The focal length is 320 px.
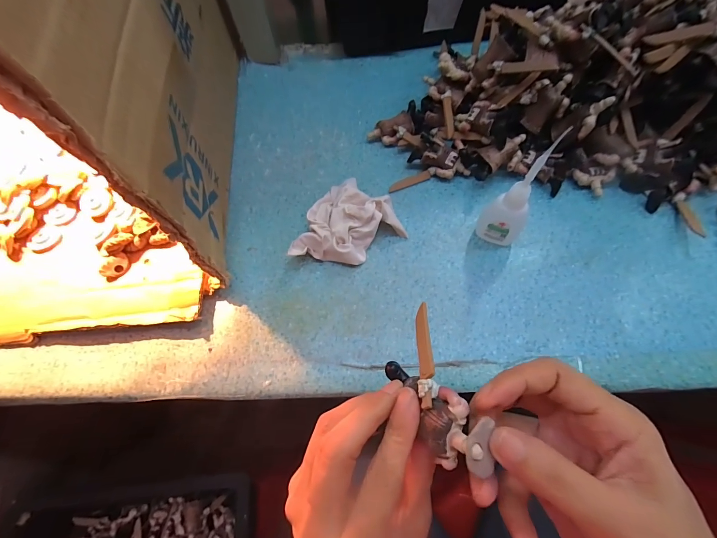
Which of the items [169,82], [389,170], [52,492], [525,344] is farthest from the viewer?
[52,492]

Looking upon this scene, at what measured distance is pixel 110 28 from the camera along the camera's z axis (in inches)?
6.65

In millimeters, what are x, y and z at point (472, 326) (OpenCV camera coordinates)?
(92, 46, 258)

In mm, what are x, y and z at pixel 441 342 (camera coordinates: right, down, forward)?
(66, 58, 253)

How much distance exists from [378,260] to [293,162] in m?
0.147

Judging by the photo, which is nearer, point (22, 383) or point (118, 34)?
point (118, 34)

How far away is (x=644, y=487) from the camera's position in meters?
0.127

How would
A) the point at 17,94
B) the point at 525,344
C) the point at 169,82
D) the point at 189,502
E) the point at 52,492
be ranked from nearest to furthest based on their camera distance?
the point at 17,94, the point at 169,82, the point at 525,344, the point at 189,502, the point at 52,492

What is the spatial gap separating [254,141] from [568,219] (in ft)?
1.087

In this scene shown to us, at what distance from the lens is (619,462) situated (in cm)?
13.4

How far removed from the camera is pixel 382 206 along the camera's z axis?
282mm

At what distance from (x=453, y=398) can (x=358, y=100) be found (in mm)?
344

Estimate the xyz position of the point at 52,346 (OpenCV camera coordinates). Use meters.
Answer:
(-0.258, 0.065, 0.270)

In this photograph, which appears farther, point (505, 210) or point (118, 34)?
point (505, 210)

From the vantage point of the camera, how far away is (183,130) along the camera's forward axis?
0.232 m

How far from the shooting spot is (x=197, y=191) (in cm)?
24.7

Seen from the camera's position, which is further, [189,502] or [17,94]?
[189,502]

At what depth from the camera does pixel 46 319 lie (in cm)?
27.6

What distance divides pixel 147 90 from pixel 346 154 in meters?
0.187

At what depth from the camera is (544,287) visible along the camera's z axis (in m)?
0.268

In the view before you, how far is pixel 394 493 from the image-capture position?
142mm

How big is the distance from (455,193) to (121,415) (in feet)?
2.447

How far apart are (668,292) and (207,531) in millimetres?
604
